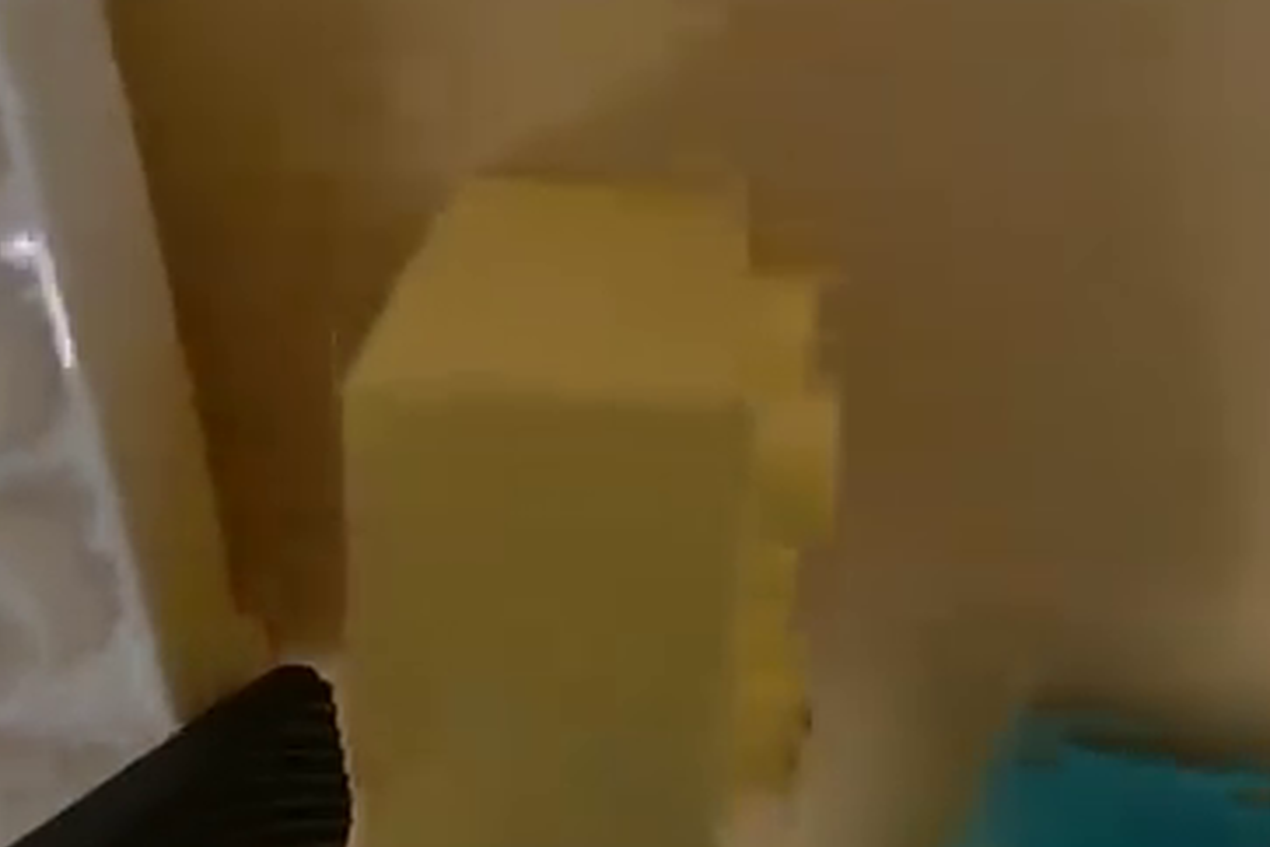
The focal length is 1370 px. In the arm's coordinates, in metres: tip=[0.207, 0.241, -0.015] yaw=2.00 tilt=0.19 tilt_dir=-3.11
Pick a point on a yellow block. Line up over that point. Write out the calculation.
Yellow block: at (547, 614)
Spot straight below the gripper: (807, 629)
Offset right in the image ≈ -0.015 m
Offset up in the image ≈ 0.021 m
Image right, in the arm's axes = (cos(yaw), sin(yaw)) = (cos(2.00), sin(2.00)) = (-0.416, 0.909)
Image up, in the arm's axes = (-sin(yaw), cos(yaw)) = (-0.909, -0.416)
Move = offset right * image right + offset up * image up = -0.015 * (-0.416, 0.909) + 0.021 * (-0.909, -0.416) = (-0.013, -0.022) m
Target = tip + move = (0.207, 0.241) + (-0.013, -0.022) = (0.194, 0.219) m
Length of the move = sqrt((-0.013)^2 + (-0.022)^2) = 0.026 m
Already lined up (within 0.02 m)? 0.026 >= 0.02, so no
